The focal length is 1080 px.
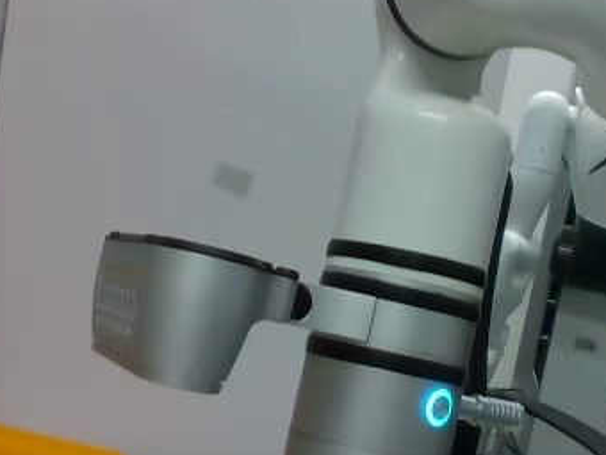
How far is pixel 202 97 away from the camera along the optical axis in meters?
0.860

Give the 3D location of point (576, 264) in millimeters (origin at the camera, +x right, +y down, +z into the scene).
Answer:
(613, 84, 2417)

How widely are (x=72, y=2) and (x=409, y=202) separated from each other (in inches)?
19.46

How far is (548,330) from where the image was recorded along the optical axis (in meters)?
2.514

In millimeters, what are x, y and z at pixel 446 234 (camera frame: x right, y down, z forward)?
(61, 3, 456)

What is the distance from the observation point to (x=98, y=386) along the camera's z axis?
89.6cm

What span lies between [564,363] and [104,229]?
1.832 metres

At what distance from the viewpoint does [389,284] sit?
17.70 inches

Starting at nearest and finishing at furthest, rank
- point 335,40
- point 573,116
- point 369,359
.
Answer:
point 369,359
point 335,40
point 573,116

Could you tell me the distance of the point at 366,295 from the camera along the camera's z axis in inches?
17.77

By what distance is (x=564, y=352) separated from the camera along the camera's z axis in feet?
8.235

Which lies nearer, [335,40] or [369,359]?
[369,359]

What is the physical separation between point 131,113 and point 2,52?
0.112 metres

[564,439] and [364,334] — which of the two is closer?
[364,334]

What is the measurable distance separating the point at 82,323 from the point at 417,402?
500 millimetres

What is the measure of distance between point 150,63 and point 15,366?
0.273 meters

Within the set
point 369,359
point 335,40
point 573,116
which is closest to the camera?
point 369,359

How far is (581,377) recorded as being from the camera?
8.219ft

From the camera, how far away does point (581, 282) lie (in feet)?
7.999

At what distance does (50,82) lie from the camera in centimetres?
87.4

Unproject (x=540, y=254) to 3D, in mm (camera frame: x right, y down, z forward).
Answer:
(526, 59, 2387)

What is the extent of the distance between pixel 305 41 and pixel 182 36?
0.318 feet

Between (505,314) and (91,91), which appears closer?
(91,91)
